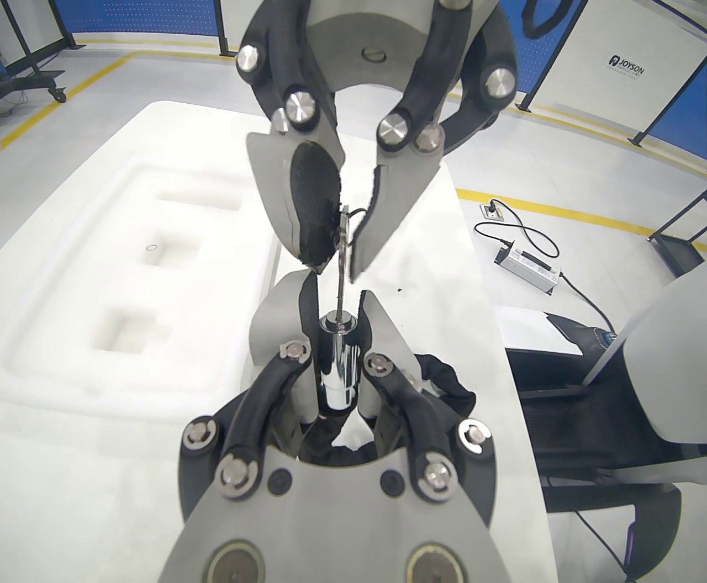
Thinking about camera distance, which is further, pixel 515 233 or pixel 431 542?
pixel 515 233

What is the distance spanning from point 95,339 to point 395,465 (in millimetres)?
258

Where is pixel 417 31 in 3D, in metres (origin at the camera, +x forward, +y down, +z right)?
(0.066, -0.071, 0.021)

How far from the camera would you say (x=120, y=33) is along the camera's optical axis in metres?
2.185

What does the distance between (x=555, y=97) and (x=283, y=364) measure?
3.731m

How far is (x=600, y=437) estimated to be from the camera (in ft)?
1.647

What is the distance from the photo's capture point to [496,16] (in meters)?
0.067

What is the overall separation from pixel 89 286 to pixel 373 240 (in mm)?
276

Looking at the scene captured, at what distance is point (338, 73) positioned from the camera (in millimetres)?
89

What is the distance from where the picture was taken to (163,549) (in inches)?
6.63

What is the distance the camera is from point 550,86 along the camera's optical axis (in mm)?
2334

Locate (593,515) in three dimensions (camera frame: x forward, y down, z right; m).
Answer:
(0.416, 0.392, 0.457)

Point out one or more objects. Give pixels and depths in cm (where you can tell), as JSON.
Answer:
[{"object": "shiny chrome lock cylinder", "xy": [337, 365], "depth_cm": 11.2}, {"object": "thin silver key", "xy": [340, 287]}]

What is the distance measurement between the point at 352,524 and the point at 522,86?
356.3 cm

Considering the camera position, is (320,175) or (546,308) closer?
(320,175)

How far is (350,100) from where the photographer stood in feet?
6.853

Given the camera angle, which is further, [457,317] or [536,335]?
[536,335]

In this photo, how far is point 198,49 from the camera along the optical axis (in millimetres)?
2306
